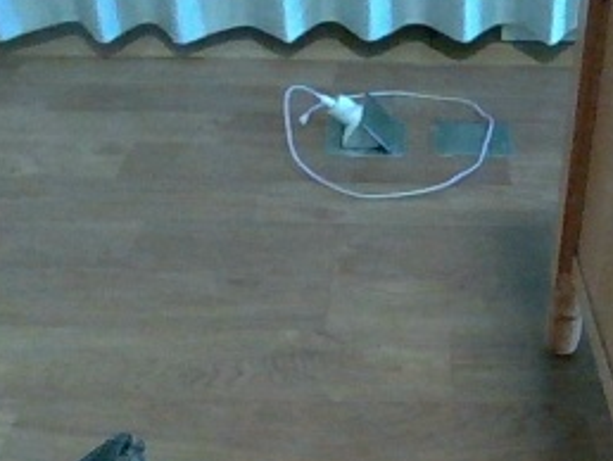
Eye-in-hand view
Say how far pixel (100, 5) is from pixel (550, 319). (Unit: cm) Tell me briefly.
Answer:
106.7 centimeters
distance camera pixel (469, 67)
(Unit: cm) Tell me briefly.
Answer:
About 169.0 centimeters from the camera.
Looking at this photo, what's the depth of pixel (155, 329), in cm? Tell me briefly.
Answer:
Approximately 104.0 centimeters.
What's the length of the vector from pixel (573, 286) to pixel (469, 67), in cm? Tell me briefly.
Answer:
Estimated: 85.4 centimeters.
